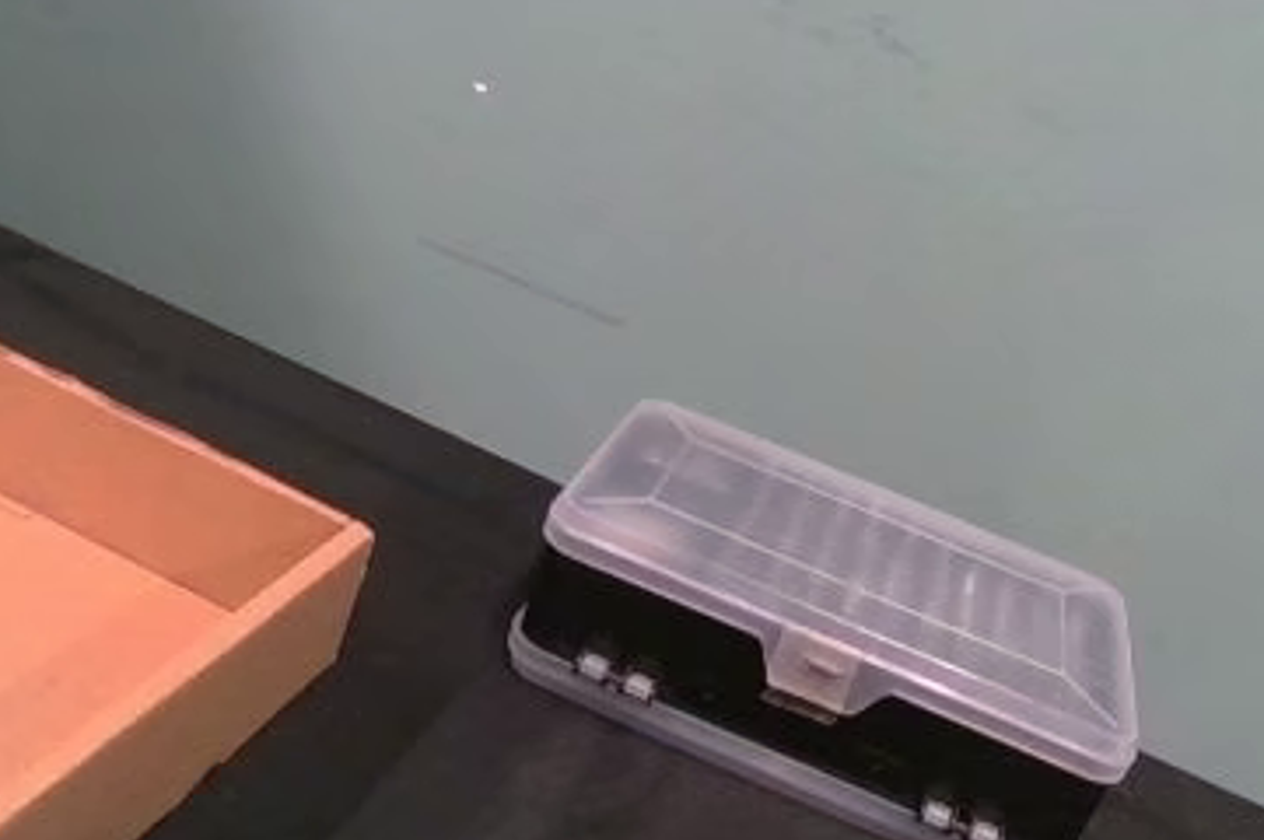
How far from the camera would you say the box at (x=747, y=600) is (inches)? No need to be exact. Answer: around 13 in
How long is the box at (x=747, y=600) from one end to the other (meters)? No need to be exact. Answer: around 0.15 m
